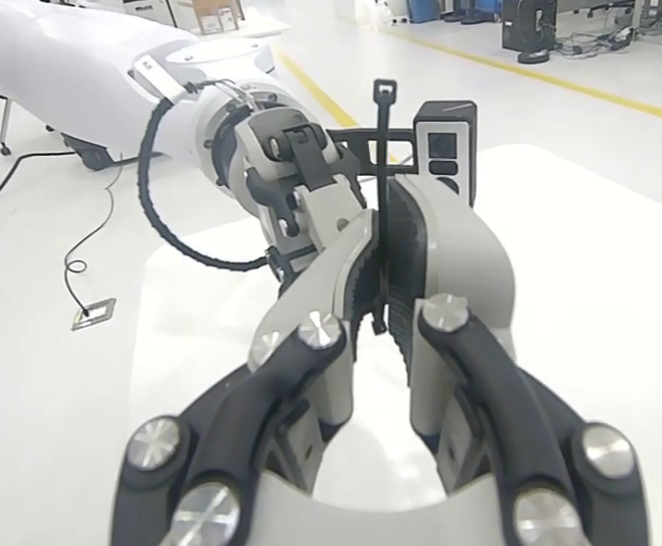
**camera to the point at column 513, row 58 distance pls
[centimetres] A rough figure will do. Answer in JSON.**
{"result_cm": 323}

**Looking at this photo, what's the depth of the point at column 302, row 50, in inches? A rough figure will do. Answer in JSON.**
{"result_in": 174}

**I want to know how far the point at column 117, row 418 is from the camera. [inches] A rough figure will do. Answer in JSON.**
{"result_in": 53}

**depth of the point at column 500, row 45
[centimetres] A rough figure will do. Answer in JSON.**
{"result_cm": 356}

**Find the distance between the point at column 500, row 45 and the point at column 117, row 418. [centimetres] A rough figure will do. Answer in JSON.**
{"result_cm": 386}

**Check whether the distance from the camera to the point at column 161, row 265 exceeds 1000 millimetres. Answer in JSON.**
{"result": false}

